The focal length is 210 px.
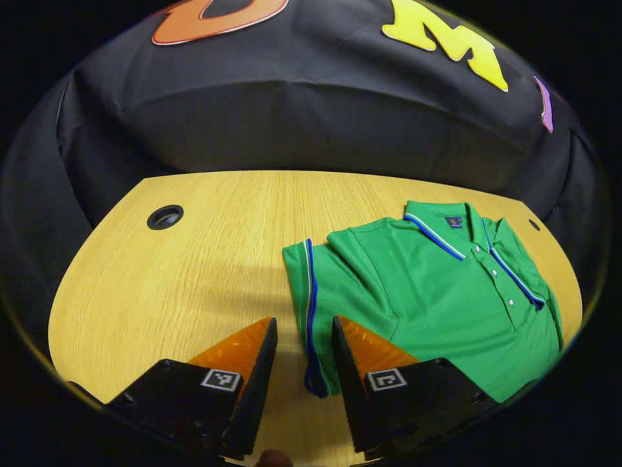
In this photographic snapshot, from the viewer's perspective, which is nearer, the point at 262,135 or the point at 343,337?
the point at 343,337

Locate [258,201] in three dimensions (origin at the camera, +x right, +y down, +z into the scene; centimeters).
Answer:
(-6.7, -4.7, 25.6)

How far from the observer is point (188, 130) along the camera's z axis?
26.0 cm

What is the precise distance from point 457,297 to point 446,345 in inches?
2.40

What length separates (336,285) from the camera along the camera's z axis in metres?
0.16

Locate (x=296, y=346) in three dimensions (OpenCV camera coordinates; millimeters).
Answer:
(-10, 88, 124)

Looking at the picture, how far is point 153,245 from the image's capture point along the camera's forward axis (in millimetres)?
179

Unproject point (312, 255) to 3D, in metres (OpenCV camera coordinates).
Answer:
(0.001, 0.023, 0.184)

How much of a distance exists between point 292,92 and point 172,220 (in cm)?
26.7

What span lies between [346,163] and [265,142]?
14.7 centimetres

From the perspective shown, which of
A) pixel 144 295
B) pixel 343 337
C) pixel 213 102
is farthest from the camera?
pixel 213 102

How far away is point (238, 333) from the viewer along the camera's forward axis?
4.29 inches

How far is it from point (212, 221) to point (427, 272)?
23.9cm

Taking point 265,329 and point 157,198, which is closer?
point 265,329

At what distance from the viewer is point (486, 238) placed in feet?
0.75

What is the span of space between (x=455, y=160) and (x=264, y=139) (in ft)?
1.29

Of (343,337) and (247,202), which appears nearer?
(343,337)

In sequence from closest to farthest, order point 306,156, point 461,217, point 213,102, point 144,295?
point 144,295 → point 213,102 → point 461,217 → point 306,156

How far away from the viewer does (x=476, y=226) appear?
243mm

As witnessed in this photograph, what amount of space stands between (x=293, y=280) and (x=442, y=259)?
165mm

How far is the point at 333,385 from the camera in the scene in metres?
0.10

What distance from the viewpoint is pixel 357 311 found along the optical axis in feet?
0.48

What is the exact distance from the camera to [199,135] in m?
0.27
